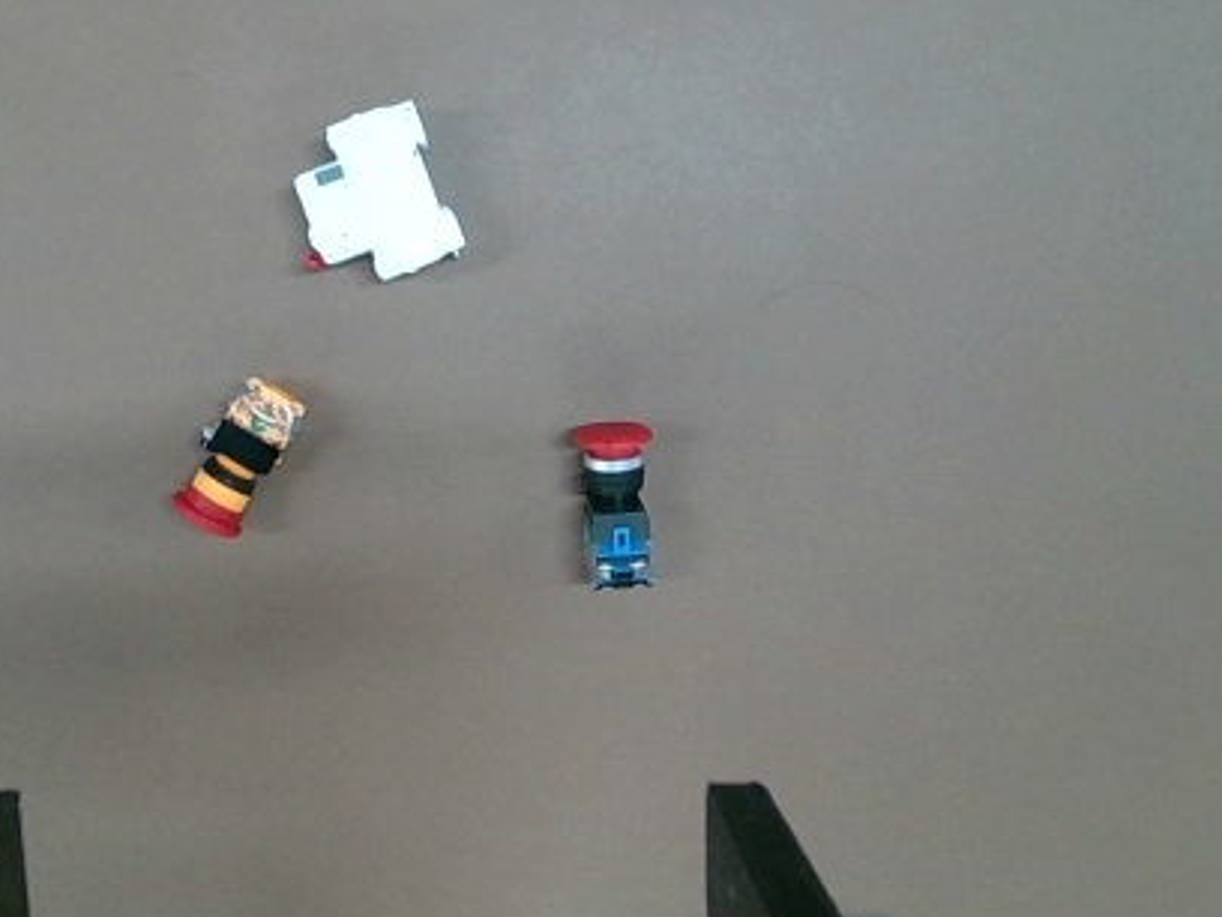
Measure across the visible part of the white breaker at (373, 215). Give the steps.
True span ≈ 7.8 cm
Edges: (339, 121), (397, 278)
Apparent span = √((397 - 339)² + (278 - 121)²) = 167 px
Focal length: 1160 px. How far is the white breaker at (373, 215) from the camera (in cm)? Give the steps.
Depth = focal length · true span / apparent span = 1160 · 7.8 / 167 = 54.2 cm
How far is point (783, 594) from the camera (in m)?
0.60
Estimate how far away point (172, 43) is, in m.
0.57
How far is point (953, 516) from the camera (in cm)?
59.4
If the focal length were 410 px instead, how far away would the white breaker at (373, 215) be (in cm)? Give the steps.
Depth = focal length · true span / apparent span = 410 · 7.8 / 167 = 19.1 cm
